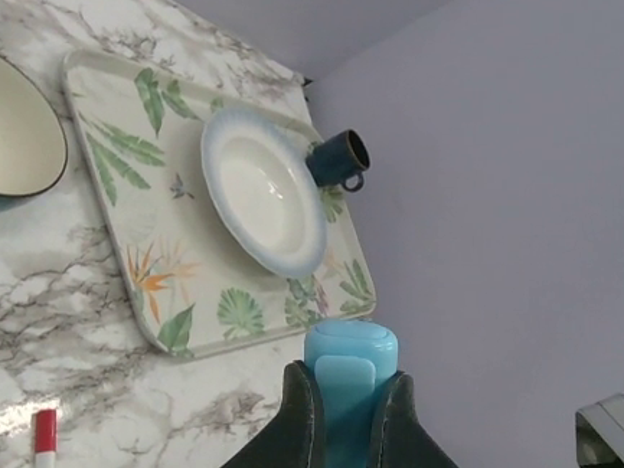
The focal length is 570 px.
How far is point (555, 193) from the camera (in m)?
0.80
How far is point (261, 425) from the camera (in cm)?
59.1
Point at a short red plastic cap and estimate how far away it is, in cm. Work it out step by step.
Position in the image: (45, 421)
Endpoints: (45, 409), (45, 451)
Apparent size = 451 - 409 = 42 px
True size ~ 2.9 cm
Depth = focal length * true size / apparent size = 570 * 2.9 / 42 = 39.4 cm
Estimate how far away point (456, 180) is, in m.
0.87
